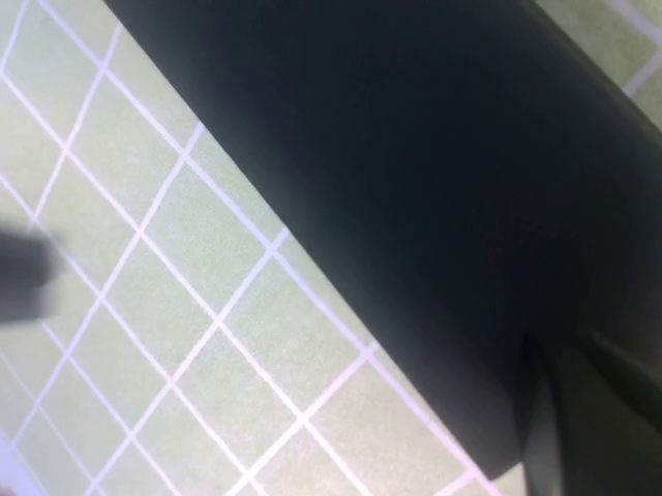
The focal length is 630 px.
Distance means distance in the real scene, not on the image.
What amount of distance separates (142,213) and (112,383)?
0.083 meters

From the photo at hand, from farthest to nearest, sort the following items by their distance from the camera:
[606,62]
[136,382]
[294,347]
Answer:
1. [136,382]
2. [294,347]
3. [606,62]

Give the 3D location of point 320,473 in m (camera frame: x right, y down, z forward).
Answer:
(-0.003, 0.079, 0.234)

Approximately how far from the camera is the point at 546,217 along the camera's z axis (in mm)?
131

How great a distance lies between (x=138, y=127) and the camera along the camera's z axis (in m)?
0.252

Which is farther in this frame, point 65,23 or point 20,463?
point 20,463

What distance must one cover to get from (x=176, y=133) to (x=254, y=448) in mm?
127

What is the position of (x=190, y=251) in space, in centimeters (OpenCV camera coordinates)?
(-5.4, -0.4, 24.7)

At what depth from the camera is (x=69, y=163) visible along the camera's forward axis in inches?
10.87

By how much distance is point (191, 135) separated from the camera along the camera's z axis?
0.238 meters

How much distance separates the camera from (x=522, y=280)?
13.5cm

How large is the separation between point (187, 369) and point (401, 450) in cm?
9.7

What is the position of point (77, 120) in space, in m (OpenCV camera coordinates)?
(-0.107, -0.060, 0.269)

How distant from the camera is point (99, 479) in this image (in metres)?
0.301

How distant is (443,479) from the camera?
0.207 meters

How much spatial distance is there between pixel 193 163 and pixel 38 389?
0.156 m

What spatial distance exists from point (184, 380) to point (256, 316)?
0.050 metres

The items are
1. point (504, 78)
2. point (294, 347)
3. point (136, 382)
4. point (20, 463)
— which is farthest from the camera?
point (20, 463)

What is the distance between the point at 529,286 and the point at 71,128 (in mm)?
215

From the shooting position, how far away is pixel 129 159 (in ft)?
0.843

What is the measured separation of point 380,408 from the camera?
21.5cm

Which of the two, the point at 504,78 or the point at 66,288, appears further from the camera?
the point at 66,288

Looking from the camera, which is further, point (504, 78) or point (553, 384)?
point (504, 78)
